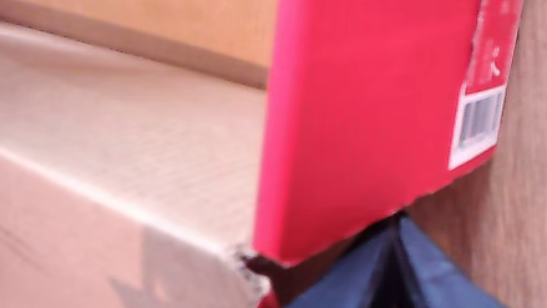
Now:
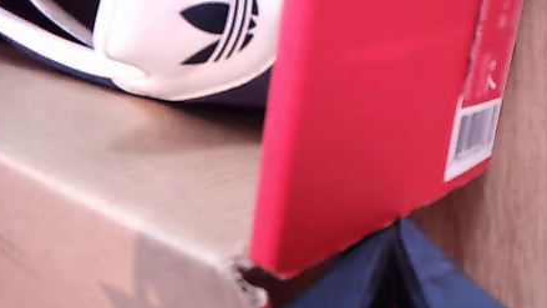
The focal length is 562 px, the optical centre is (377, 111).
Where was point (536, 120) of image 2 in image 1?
[541, 112]
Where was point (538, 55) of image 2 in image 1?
[542, 47]
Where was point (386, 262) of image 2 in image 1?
on the gripper
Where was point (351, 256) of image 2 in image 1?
on the gripper
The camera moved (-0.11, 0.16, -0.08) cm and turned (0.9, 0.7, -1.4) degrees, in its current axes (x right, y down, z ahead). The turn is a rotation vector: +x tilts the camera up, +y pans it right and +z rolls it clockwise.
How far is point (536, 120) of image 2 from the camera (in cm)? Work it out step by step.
Match in image 1: (541, 112)
Lens distortion: small
With the camera's turn undone = (541, 112) rotated by (-0.9, -0.7, 1.4) degrees = (533, 125)
Disparity in y = 125 − 120 = 5 px, too small to triangulate
Depth by eye ≈ 18.1 cm
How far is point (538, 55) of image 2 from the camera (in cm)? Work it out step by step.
Match in image 1: (542, 47)
Lens distortion: small
With the camera's turn undone = (542, 47) rotated by (-0.9, -0.7, 1.4) degrees = (536, 60)
Disparity in y = 60 − 55 = 5 px, too small to triangulate
Depth by eye ≈ 18.0 cm
